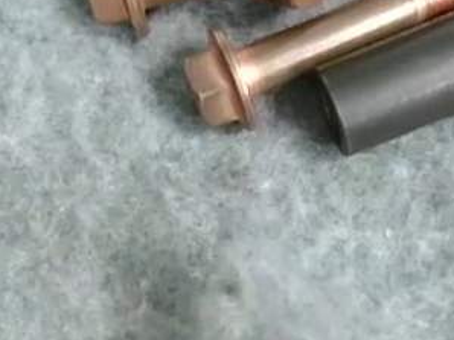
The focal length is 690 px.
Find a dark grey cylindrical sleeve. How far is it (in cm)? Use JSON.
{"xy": [419, 76], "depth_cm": 12.6}
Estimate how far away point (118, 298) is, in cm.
13.2
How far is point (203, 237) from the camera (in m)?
0.133
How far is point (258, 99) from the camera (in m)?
0.133
